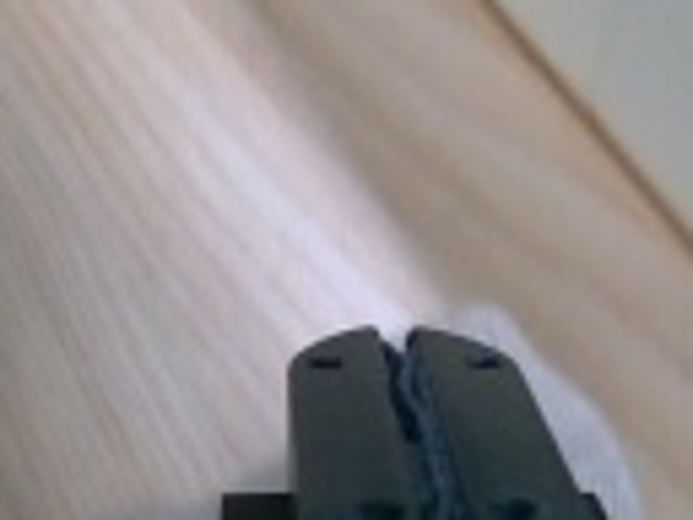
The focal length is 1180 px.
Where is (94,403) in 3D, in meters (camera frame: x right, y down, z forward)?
(-0.032, 0.018, 0.149)

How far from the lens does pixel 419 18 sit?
0.20 metres

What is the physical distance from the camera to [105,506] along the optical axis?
0.460 feet

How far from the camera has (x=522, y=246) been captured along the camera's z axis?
0.569ft

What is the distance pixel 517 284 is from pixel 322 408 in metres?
0.09

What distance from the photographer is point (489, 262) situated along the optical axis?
171 millimetres

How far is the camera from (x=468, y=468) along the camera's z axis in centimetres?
7.2

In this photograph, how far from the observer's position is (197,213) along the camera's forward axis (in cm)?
17.0

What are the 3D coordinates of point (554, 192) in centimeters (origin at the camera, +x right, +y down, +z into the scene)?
(3.1, -1.0, 18.1)

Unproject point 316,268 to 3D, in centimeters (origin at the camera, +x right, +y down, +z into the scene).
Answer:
(-0.4, 0.1, 16.6)

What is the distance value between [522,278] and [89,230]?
6.2 cm

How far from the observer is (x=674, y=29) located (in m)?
0.16

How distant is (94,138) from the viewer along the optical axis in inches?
6.97

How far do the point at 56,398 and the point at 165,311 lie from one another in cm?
1.9

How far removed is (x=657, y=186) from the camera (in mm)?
177

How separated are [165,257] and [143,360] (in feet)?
0.06
